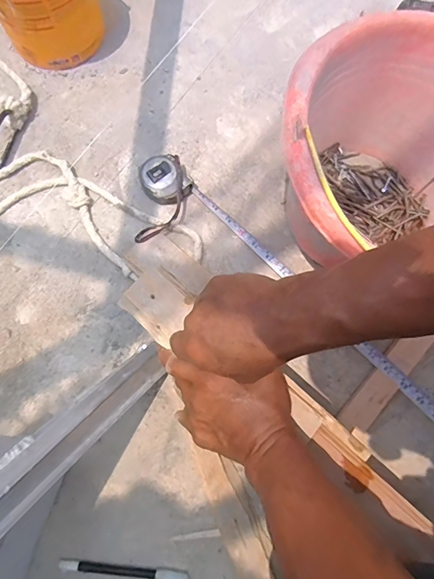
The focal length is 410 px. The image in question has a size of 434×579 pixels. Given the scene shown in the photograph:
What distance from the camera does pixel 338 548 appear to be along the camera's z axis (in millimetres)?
262

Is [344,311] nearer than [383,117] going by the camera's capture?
Yes

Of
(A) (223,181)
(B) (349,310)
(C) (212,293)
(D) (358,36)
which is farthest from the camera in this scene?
(A) (223,181)

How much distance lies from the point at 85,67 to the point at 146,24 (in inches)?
4.88

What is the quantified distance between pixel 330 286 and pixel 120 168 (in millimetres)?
413

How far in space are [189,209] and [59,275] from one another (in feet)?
0.661

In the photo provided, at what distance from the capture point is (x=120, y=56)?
2.022 feet

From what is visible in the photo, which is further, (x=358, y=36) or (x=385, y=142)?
(x=385, y=142)

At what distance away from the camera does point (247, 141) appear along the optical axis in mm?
594

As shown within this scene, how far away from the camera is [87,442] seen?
1.262 feet

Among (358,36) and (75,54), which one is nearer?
(358,36)

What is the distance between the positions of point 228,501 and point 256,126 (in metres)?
0.504

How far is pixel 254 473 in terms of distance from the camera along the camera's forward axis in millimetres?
345

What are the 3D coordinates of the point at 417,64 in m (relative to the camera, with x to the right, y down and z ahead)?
(0.228, -0.257, 0.456)

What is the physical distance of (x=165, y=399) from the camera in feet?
1.706

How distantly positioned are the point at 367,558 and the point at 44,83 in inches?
27.23

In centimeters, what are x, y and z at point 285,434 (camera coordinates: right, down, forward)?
(5.6, 11.9, 34.6)

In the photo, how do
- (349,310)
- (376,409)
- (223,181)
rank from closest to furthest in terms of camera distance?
1. (349,310)
2. (376,409)
3. (223,181)

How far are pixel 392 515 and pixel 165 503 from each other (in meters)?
0.252

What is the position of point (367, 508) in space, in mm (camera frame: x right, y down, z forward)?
(137, 199, 391)

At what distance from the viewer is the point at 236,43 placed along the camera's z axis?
626mm

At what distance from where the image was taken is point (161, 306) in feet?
1.345

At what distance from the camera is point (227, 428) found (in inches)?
14.42
